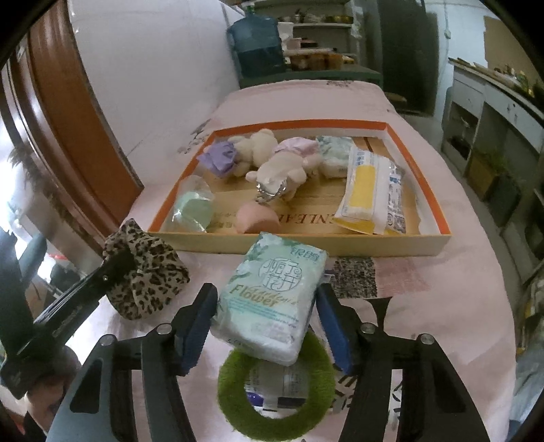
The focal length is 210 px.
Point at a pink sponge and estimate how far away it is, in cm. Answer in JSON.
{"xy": [255, 219], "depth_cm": 17.2}
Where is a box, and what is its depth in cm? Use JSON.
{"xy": [385, 246], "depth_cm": 15.5}
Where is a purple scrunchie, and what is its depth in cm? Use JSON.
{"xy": [219, 158], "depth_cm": 24.6}
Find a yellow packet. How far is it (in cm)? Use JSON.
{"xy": [369, 184], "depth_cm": 18.6}
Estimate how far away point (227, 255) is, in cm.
19.9
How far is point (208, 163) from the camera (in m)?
0.249
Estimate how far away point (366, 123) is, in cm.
27.3
